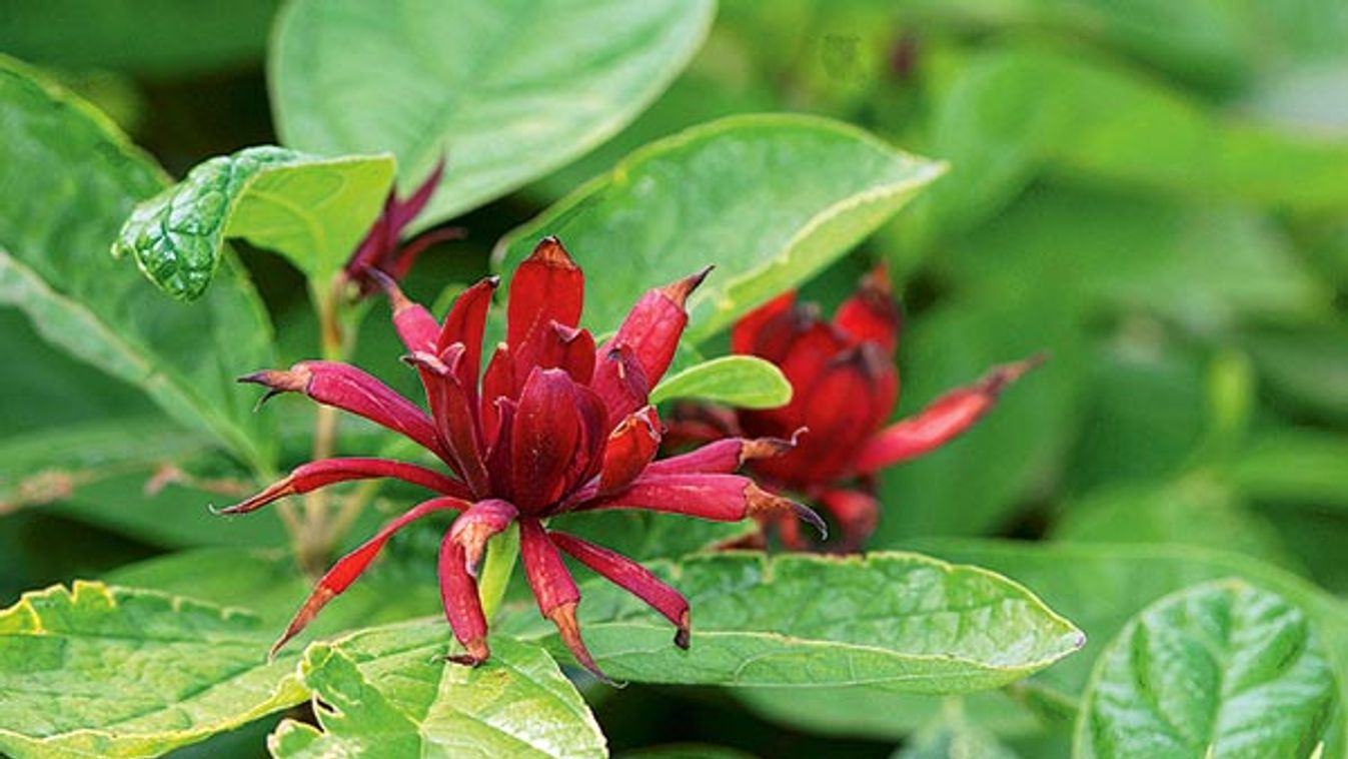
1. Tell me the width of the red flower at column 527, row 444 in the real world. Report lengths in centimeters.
4.9 cm
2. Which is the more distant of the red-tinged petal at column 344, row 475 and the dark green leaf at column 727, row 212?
the dark green leaf
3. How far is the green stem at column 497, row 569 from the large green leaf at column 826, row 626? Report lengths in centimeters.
3.3 cm
